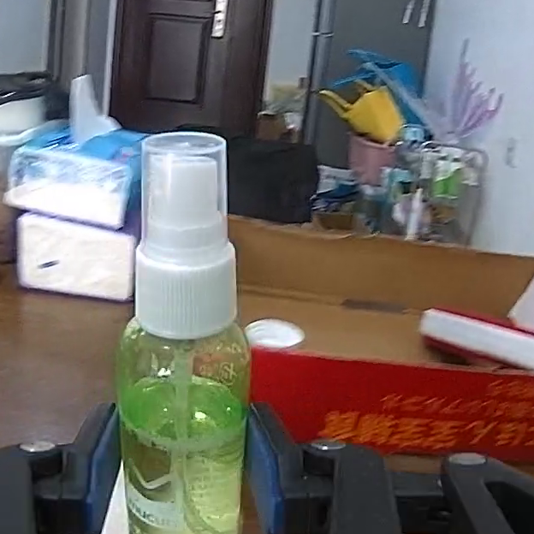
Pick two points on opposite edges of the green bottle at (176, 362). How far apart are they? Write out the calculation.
Actual size ≈ 2.8 cm
Edges: (117, 361), (248, 365)
Apparent size = √((248 − 117)² + (365 − 361)²) = 131 px
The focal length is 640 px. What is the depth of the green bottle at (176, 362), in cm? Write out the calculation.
Depth = focal length × actual size ÷ apparent size = 640 × 2.8 ÷ 131 = 13.7 cm
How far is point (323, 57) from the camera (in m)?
2.948
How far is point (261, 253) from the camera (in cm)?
56.1
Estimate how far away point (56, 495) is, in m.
0.096
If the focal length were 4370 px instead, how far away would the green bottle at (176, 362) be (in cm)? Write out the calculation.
Depth = focal length × actual size ÷ apparent size = 4370 × 2.8 ÷ 131 = 93.4 cm
